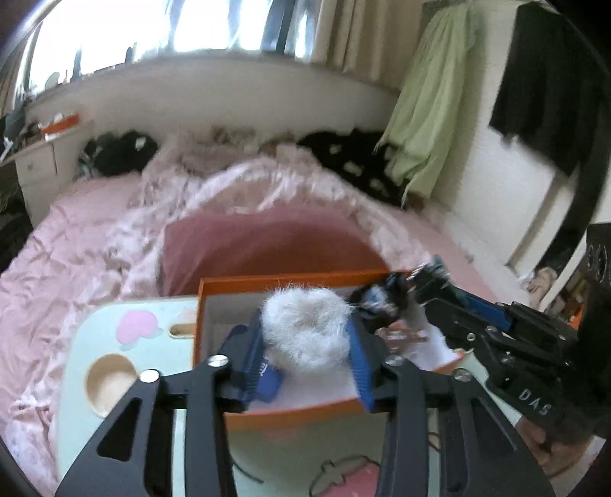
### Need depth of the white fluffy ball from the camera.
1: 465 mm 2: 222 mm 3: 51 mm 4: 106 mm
4

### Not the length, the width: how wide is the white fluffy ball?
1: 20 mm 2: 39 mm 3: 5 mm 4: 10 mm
2

